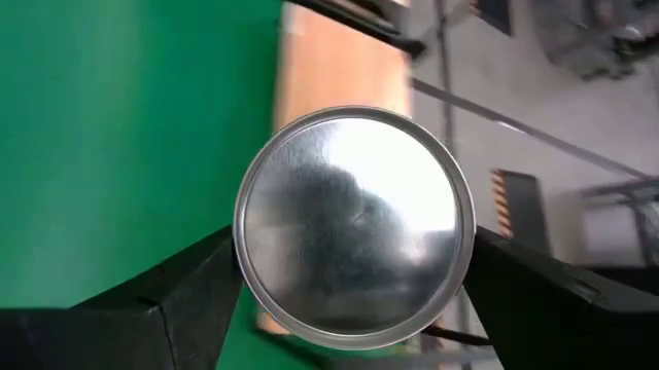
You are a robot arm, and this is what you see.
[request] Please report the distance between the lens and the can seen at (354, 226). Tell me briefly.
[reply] 3.7 inches from the camera.
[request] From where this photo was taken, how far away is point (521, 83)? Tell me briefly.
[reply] Around 91.2 inches.
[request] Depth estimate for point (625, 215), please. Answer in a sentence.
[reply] That's 104.3 inches.
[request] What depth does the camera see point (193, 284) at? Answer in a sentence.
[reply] The depth is 2.8 inches.
